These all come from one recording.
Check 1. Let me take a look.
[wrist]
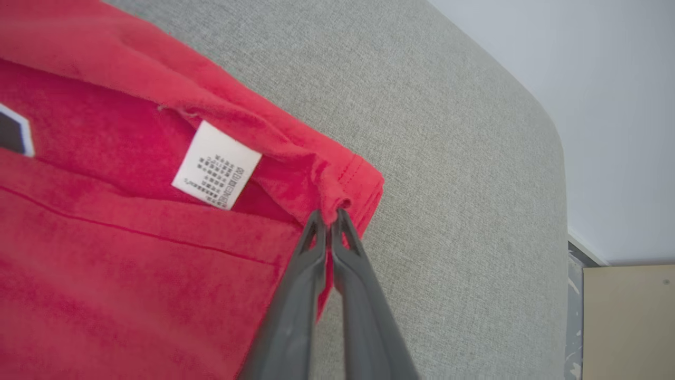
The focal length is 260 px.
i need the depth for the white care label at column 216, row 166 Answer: approximately 4 inches
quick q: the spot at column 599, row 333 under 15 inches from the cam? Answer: no
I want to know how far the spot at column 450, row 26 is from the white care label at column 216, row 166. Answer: approximately 11 inches
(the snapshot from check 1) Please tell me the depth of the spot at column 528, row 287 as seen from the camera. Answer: approximately 8 inches
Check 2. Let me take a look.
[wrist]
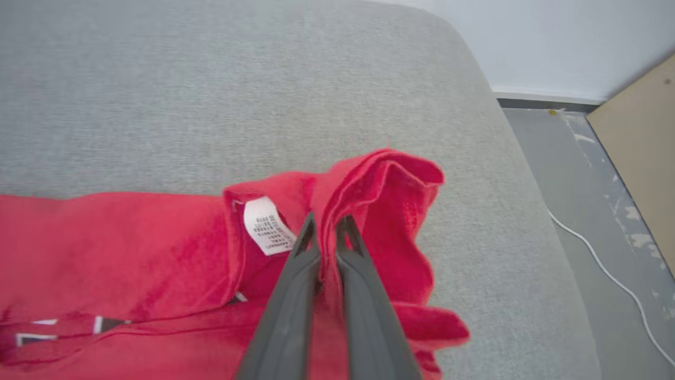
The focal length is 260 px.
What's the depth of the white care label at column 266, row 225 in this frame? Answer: approximately 5 inches
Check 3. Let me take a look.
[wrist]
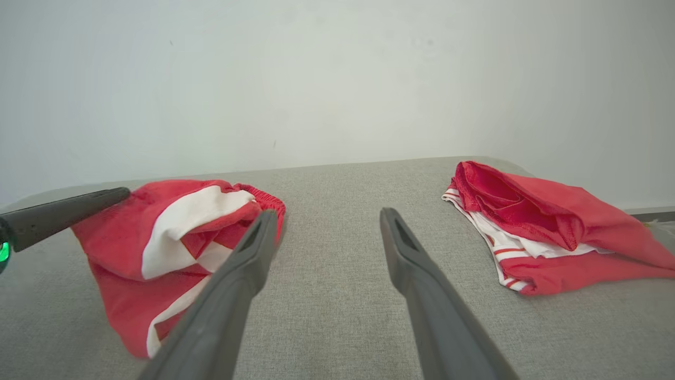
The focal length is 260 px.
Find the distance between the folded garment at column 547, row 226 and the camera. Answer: approximately 10 inches
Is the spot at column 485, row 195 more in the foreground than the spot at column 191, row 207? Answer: no
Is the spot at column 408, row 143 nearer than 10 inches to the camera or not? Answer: no
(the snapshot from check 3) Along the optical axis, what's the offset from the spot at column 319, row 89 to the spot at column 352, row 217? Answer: approximately -11 inches
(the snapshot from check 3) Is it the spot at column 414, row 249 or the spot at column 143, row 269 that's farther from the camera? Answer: the spot at column 143, row 269
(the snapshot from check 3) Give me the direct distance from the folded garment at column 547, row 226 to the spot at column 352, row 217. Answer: approximately 8 inches
